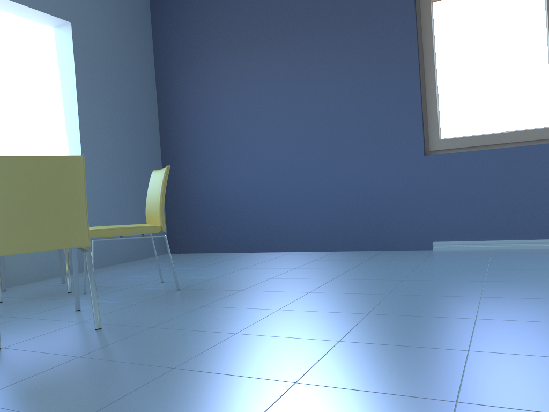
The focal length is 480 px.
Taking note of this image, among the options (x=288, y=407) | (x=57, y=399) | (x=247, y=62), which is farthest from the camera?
(x=247, y=62)

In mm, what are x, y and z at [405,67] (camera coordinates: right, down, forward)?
(990, -1051, 3605)

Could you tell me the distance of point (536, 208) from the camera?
3264mm

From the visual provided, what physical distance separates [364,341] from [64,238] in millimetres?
1209

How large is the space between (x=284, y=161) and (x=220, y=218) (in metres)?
0.83

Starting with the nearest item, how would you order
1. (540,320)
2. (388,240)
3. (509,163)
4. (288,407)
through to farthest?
(288,407) → (540,320) → (509,163) → (388,240)

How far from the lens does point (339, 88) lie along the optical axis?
3838mm

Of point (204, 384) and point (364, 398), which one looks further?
point (204, 384)

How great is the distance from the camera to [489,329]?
1.55 metres

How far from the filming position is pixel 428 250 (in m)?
3.59

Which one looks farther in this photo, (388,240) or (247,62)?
(247,62)

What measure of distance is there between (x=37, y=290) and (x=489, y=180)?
123 inches

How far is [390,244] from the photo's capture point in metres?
3.72

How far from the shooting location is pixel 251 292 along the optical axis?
8.05ft

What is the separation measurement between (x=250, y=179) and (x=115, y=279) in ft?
5.01

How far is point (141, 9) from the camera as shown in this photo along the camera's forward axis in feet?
14.8

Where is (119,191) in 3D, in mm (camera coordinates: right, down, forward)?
(-1348, -128, 4143)

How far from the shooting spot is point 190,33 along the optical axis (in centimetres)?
445

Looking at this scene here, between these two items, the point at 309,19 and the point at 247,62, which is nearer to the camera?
the point at 309,19

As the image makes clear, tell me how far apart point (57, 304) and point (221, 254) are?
197 cm

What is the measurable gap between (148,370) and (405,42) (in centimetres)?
311

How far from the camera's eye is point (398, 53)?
11.9ft

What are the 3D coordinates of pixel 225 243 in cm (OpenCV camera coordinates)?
(-45, 34, 439)
